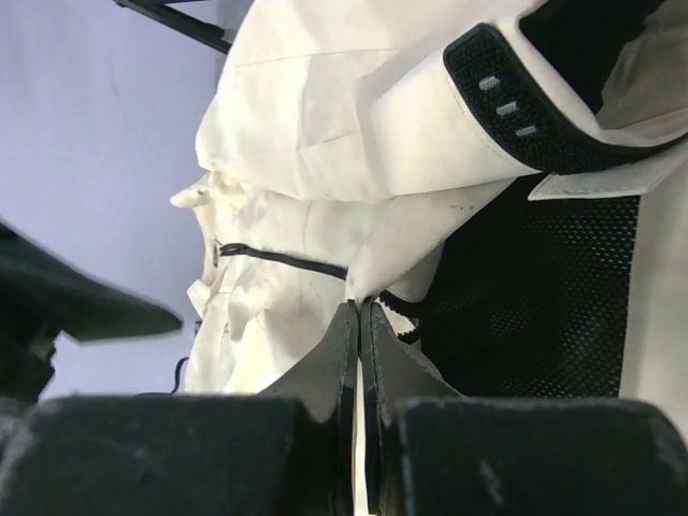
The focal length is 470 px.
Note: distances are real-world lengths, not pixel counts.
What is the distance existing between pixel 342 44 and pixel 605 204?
0.20 meters

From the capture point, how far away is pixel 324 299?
342mm

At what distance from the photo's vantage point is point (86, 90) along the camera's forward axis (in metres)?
0.76

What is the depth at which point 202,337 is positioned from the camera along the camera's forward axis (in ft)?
1.98

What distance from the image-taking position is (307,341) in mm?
331

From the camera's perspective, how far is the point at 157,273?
0.85 meters

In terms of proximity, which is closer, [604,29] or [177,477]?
[177,477]

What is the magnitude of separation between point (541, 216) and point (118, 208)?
76.9 cm

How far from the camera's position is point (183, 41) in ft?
2.63

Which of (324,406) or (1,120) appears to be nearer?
(324,406)

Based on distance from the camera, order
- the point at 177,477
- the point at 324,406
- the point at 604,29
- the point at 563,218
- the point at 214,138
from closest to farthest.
the point at 177,477 < the point at 324,406 < the point at 604,29 < the point at 563,218 < the point at 214,138

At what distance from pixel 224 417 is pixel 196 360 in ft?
1.97

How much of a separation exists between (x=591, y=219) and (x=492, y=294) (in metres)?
0.06

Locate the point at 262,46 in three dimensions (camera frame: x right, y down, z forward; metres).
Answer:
(-0.066, -0.172, 0.382)

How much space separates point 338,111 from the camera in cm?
29.4

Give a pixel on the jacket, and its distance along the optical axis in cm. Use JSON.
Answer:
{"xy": [343, 108], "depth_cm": 28.8}

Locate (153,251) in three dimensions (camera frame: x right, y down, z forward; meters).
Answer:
(-0.337, -0.012, 0.839)

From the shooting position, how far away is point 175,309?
0.88 m
